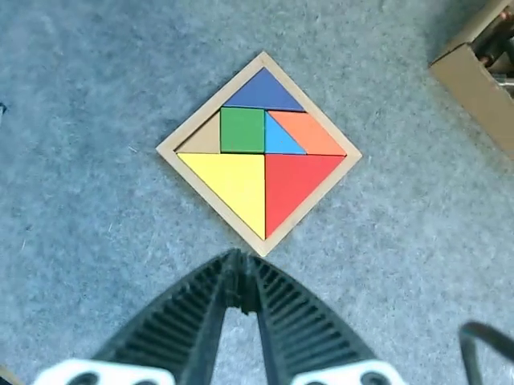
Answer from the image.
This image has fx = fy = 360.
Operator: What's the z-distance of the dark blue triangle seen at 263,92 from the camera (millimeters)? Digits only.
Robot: 296
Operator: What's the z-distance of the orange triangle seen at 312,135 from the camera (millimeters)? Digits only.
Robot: 301
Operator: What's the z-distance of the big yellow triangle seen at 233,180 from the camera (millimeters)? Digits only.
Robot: 287
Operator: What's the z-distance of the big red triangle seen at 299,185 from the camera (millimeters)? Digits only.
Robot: 297
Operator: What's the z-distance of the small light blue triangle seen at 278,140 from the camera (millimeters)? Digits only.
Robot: 295
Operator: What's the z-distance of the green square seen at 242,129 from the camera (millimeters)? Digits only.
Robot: 291
